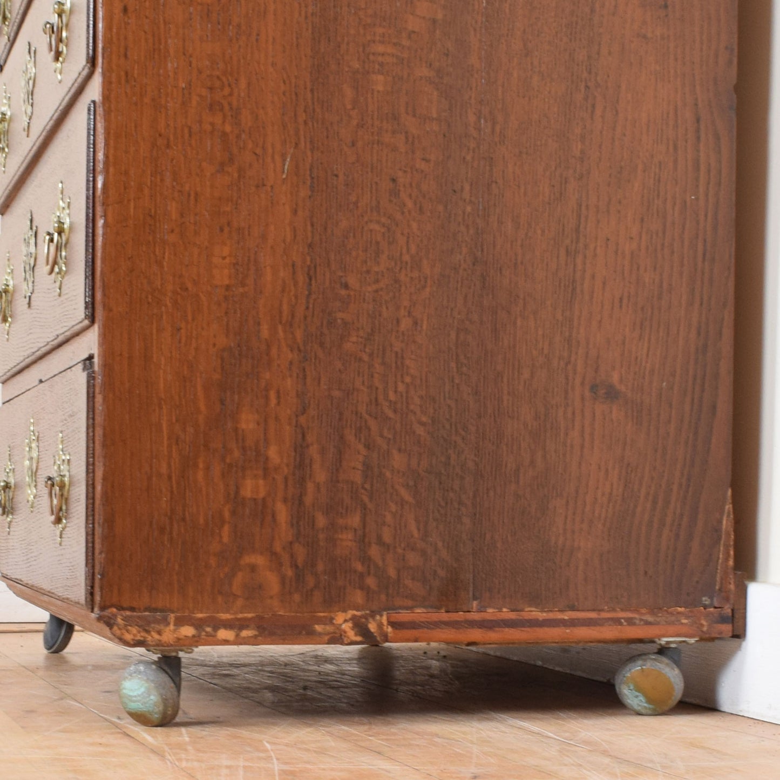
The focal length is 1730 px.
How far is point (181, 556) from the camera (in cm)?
129.9
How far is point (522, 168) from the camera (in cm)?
139.7
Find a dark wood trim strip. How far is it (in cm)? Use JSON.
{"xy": [561, 625], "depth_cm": 137.6}
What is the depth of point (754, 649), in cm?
142.2
